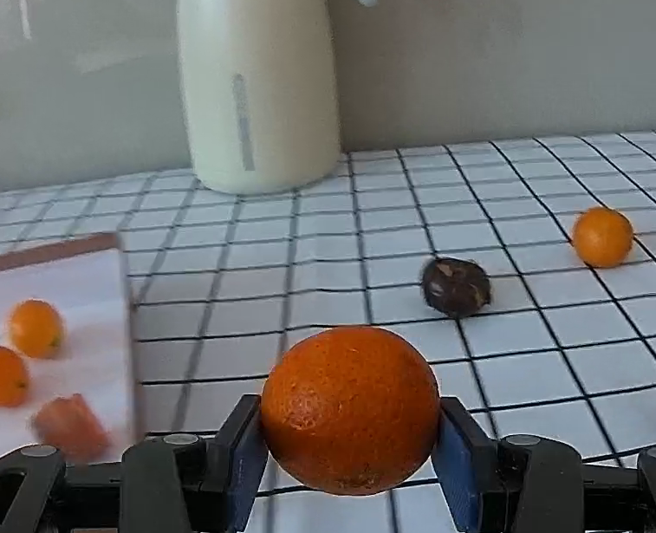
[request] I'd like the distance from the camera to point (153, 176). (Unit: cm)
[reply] 61 cm
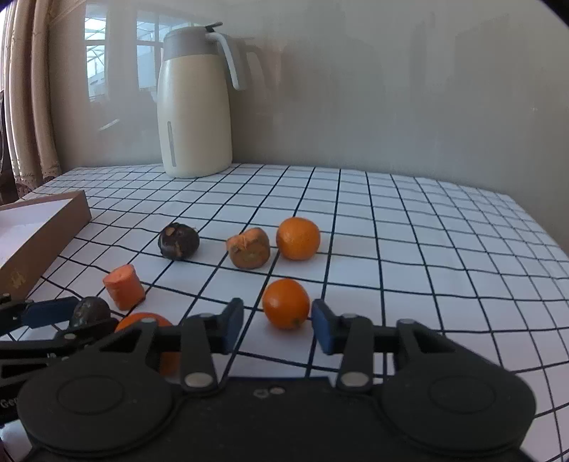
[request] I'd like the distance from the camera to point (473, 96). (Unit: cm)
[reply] 33 cm
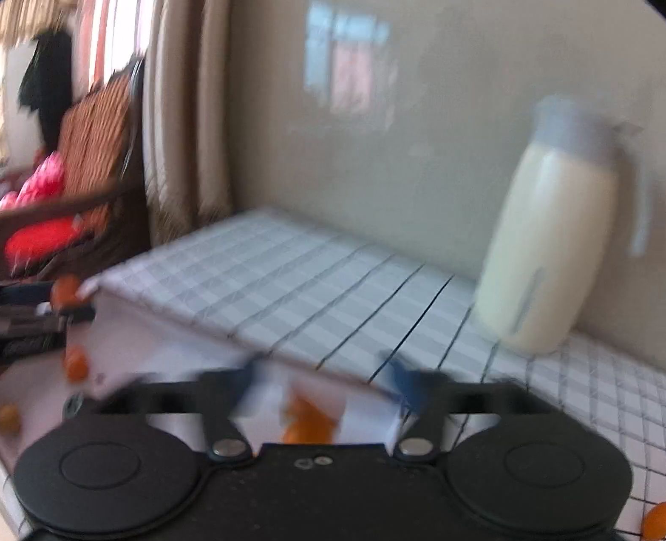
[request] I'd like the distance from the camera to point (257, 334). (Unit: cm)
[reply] 32 cm
